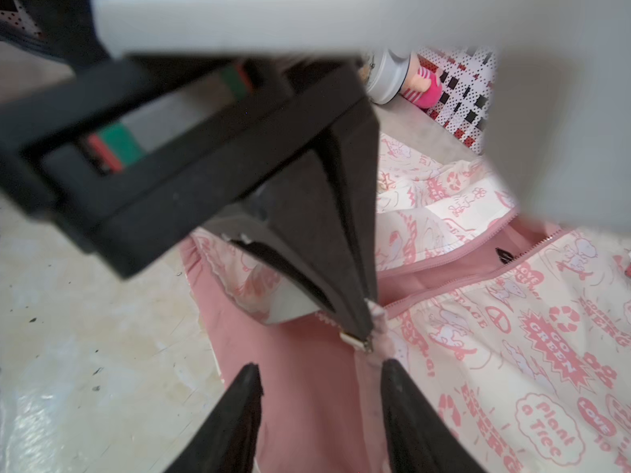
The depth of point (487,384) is 23.9 cm.
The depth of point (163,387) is 18.3 cm.
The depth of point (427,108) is 69.3 cm.
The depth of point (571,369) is 27.4 cm.
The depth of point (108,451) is 15.8 cm.
